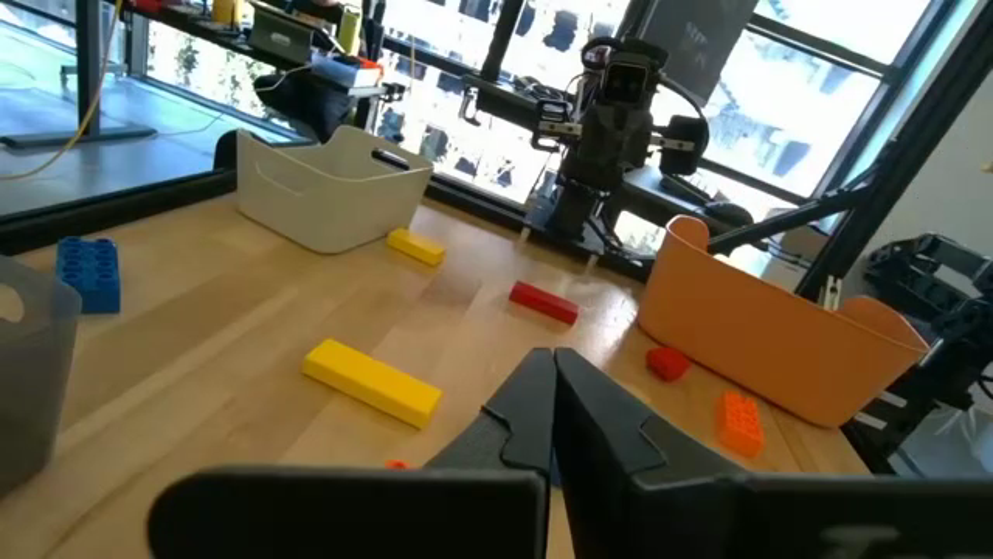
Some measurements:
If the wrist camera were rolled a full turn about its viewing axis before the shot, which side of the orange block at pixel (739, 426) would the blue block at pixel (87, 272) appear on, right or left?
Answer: left
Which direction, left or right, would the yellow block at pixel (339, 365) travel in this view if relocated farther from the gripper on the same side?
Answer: left
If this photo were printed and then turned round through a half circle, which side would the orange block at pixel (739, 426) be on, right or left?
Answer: left
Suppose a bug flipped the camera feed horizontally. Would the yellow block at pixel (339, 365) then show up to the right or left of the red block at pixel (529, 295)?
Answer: right
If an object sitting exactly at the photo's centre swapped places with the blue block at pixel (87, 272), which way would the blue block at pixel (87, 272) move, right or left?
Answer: right
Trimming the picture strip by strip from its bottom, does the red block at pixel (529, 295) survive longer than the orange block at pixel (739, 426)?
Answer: yes
